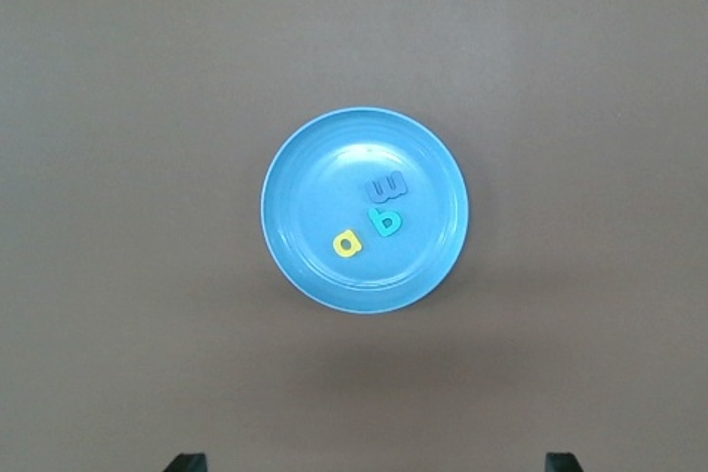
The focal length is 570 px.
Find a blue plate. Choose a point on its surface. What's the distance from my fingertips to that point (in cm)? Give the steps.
Where the fingertips would meet: at (378, 465), depth ≈ 16.4 cm
Blue plate: at (366, 202), depth ≈ 56.0 cm
Ahead = object depth - fingertip depth = 56.0 - 16.4 = 39.6 cm
Right of the fingertips ≈ -3.7 cm
Down from the fingertips ≈ -10.8 cm
Distance = √(ahead² + right² + down²) = √(39.6² + (-3.7)² + (-10.8)²) = 41.2 cm
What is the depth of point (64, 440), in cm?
61.2
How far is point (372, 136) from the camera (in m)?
0.546
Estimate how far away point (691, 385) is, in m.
0.601
